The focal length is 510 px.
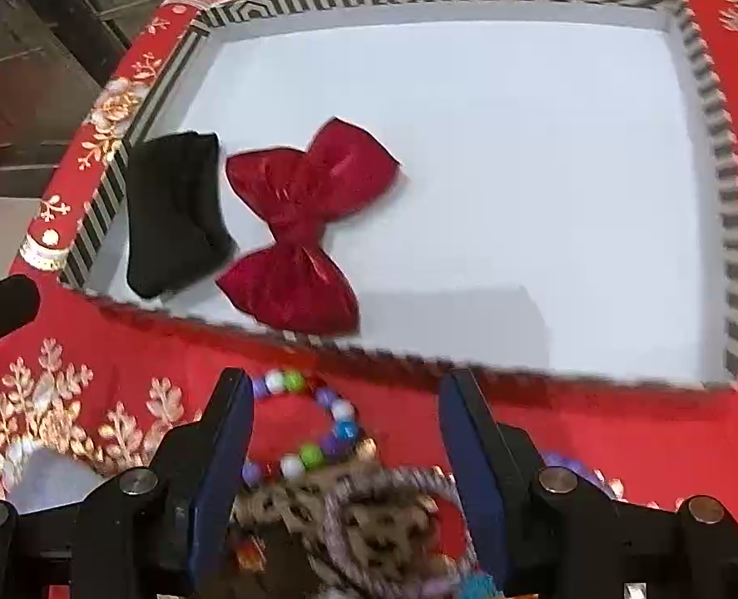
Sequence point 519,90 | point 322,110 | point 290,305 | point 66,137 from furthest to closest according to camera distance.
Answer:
point 66,137, point 322,110, point 519,90, point 290,305

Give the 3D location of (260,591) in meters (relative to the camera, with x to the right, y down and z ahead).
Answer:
(-0.041, 0.117, 0.178)

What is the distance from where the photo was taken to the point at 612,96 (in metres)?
0.24

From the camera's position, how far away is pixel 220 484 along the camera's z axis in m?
0.09

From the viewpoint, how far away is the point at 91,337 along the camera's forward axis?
274 mm

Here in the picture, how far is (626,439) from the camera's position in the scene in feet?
0.60

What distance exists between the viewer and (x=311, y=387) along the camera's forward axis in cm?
22.1

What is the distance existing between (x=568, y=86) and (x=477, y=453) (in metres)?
0.23

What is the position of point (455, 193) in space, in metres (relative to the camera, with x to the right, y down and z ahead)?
(0.042, -0.051, 0.242)

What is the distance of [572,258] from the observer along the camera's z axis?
214 mm

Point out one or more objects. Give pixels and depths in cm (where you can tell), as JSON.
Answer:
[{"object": "leopard-print scrunchie", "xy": [374, 528], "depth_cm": 17.5}, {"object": "red bow", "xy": [304, 229], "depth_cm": 23.6}, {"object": "colourful bead bracelet", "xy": [309, 410]}, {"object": "folded black band", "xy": [175, 215]}]

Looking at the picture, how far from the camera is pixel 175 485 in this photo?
79 mm

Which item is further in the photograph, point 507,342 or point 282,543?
point 507,342

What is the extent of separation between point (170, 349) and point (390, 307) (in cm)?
11.9

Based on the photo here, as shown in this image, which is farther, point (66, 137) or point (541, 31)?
point (66, 137)

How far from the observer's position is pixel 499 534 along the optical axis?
7.4 cm

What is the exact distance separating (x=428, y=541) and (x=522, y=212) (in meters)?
0.15
